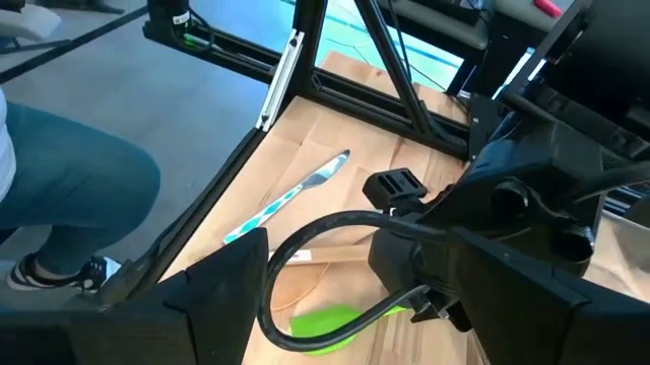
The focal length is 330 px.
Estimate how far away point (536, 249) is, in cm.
13.9
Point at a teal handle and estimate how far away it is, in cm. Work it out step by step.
Pixel: (288, 196)
Opposite edges: (224, 243), (302, 188)
Size in the image = √((302 - 224)² + (243 - 188)²) = 95 px
Physical size ≈ 12.0 cm
Distance from the camera = focal length × physical size / size in the image = 330 × 12.0 / 95 = 41.7 cm
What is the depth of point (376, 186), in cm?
29.3
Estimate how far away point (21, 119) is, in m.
0.487
